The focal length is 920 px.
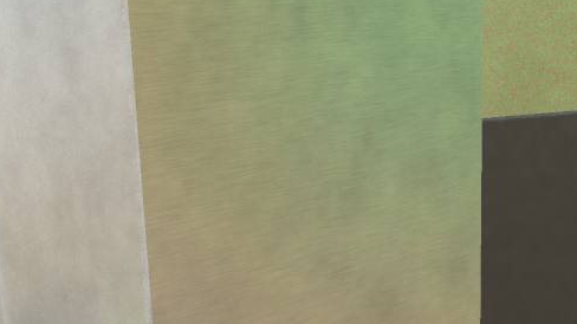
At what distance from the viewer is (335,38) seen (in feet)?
2.505

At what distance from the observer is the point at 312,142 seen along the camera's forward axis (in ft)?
2.489

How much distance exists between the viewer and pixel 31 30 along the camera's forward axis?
72.2 cm

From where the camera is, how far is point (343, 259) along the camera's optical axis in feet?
2.623

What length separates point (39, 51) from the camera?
71.8 cm

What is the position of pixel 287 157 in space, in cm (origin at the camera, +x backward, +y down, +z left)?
(-74.1, -0.3, 0.1)

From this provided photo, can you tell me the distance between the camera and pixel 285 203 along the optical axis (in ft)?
2.444

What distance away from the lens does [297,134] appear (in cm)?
74.6

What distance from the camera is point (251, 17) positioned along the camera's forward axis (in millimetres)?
700

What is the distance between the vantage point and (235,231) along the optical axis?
0.711 meters
